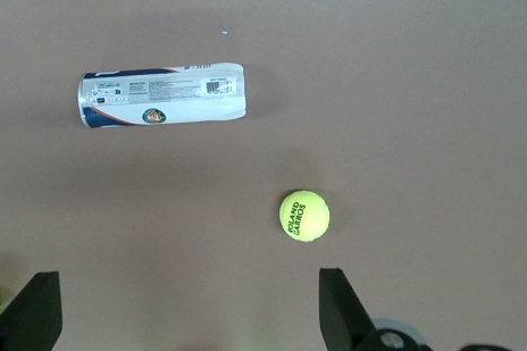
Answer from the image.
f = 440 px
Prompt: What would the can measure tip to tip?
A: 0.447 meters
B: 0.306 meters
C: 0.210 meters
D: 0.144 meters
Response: C

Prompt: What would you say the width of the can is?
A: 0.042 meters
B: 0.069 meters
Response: B

